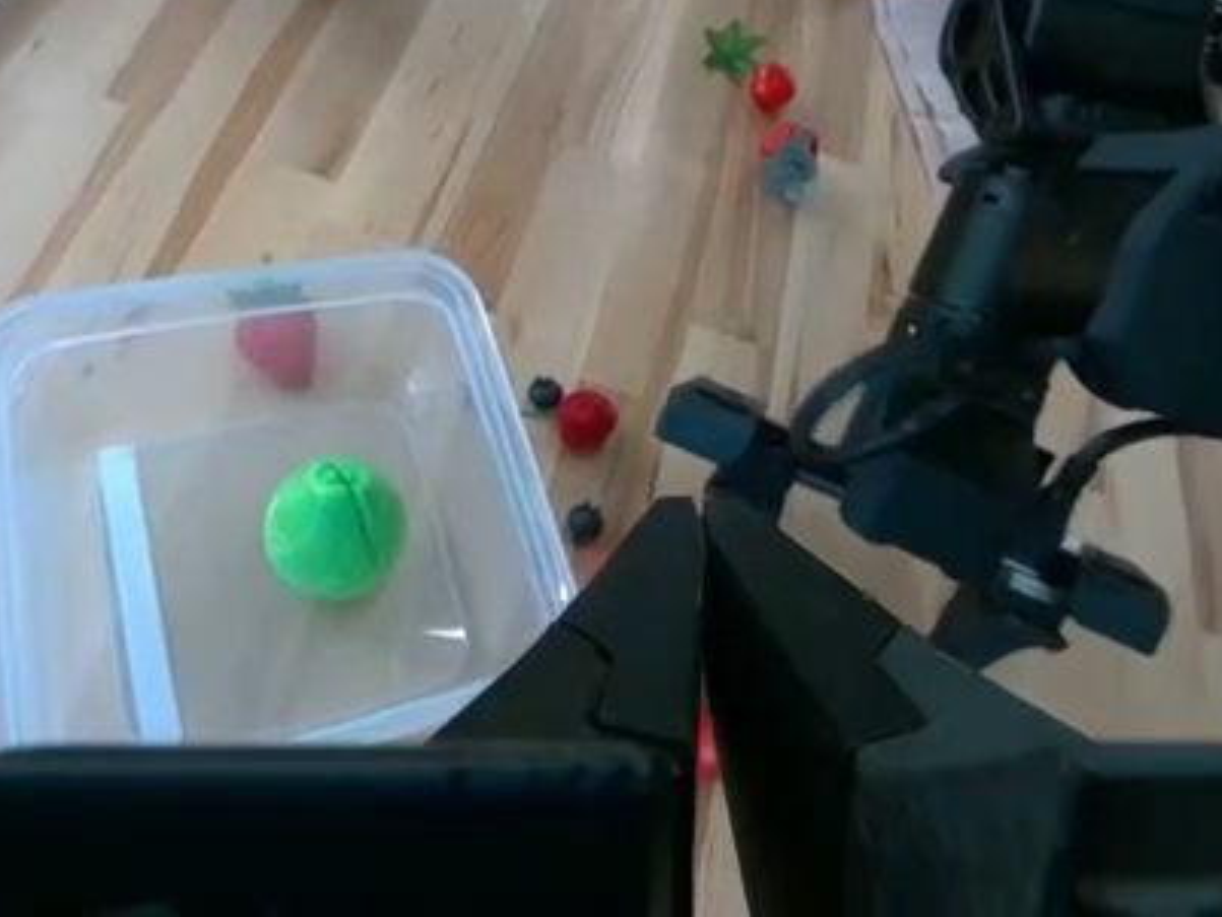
A speaker who always confuses left and right asks for 'the left one' of the green ball and the tupperware in this picture. Which do they actually want, the tupperware or the green ball? Answer: The green ball
Is the tupperware's pixel x-coordinate less than half the image width? Answer: Yes
Suppose the photo is turned upside down. Does the green ball end up nearer the bottom than the tupperware? Answer: No
